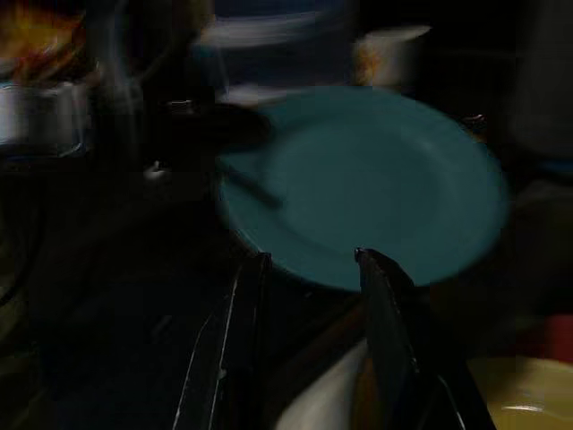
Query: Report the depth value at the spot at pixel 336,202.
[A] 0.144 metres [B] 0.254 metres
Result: [B] 0.254 metres
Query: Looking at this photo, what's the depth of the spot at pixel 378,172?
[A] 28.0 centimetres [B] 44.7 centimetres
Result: [A] 28.0 centimetres
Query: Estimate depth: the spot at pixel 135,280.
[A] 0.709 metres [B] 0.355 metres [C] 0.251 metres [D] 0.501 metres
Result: [C] 0.251 metres
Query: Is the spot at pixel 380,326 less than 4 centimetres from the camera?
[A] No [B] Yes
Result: [A] No
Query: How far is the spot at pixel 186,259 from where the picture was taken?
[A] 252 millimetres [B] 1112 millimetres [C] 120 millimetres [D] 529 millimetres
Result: [A] 252 millimetres
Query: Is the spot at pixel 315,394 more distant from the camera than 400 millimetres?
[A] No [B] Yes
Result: [A] No
